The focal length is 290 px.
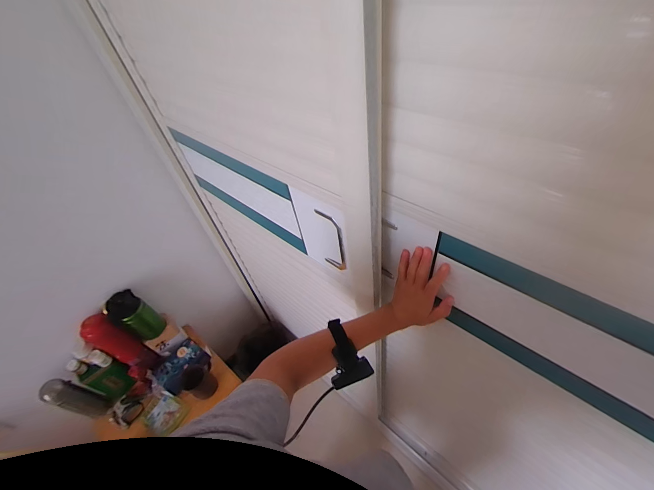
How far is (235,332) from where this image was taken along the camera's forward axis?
4.280ft

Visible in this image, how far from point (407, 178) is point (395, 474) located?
4.793 ft

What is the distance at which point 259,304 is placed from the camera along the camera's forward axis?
1329mm

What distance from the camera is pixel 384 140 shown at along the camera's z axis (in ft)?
1.108

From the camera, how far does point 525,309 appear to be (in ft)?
1.242

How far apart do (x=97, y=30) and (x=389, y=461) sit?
68.71 inches

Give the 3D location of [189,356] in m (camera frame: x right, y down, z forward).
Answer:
(-0.499, 0.406, 1.055)

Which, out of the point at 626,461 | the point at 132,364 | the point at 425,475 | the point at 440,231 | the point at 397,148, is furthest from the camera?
the point at 425,475

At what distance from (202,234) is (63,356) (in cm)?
53.8

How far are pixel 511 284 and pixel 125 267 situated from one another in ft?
3.238

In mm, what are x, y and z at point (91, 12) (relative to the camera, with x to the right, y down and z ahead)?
(-444, -439, 547)

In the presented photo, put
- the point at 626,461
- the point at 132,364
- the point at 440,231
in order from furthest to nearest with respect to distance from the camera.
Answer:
the point at 132,364
the point at 626,461
the point at 440,231

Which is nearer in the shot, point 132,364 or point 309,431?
point 132,364

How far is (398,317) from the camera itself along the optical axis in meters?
0.489

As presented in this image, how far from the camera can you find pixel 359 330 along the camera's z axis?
0.492 metres

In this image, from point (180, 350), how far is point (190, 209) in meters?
0.524

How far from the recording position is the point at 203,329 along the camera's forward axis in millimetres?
1190

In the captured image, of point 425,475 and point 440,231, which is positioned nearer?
point 440,231

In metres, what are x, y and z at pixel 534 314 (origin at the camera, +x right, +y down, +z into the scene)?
(0.267, 0.089, 0.373)

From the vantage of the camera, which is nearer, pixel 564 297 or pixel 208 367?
pixel 564 297

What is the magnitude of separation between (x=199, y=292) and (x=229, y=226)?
1.028 feet

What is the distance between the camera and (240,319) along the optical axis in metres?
1.300

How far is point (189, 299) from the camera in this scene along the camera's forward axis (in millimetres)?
1088
